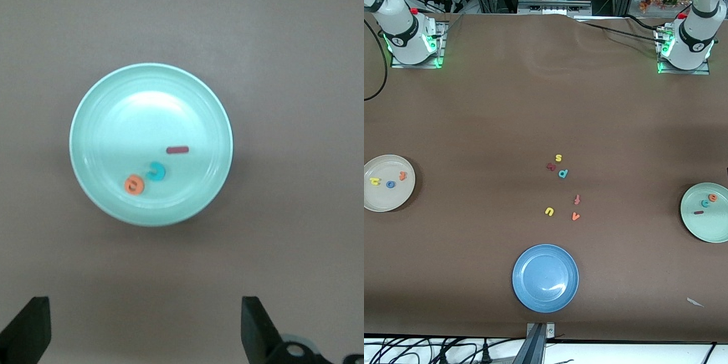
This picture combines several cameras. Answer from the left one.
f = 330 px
Operator: In a straight line, how far is the green plate at pixel x=140, y=110 from the fingertips?
Robot: 10.9 inches
